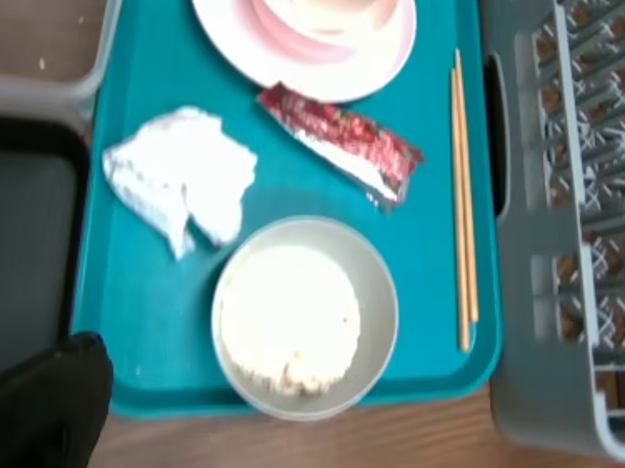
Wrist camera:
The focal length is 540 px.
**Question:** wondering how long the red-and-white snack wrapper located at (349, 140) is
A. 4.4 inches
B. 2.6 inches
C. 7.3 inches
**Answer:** A

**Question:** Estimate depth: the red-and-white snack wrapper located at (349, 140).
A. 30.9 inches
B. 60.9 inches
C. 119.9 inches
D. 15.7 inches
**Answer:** D

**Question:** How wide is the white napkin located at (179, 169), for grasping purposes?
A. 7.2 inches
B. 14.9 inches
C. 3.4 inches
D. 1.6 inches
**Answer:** C

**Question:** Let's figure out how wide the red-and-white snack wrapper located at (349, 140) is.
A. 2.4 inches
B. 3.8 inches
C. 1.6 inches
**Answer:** C

